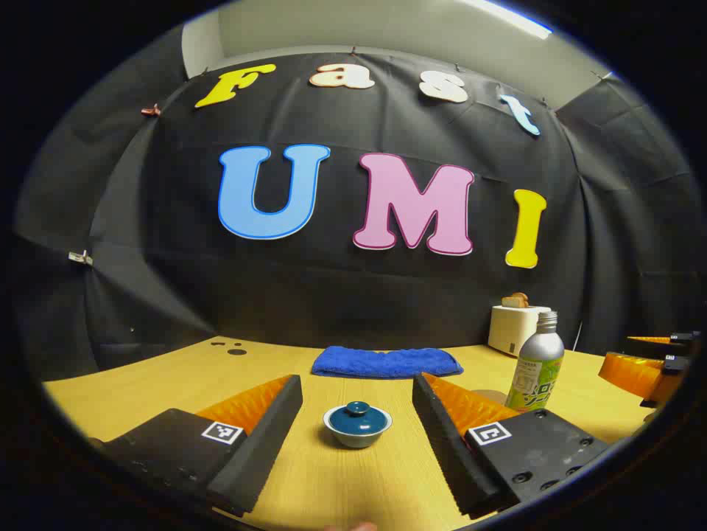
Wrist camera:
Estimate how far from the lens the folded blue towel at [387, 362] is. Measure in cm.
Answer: 51.5
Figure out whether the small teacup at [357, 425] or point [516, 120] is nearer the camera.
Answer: small teacup at [357, 425]
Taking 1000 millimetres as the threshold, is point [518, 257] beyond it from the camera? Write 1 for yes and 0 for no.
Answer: 0
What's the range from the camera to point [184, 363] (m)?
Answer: 0.372
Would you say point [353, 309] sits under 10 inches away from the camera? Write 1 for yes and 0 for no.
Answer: 0
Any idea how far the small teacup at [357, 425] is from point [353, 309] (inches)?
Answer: 18.1
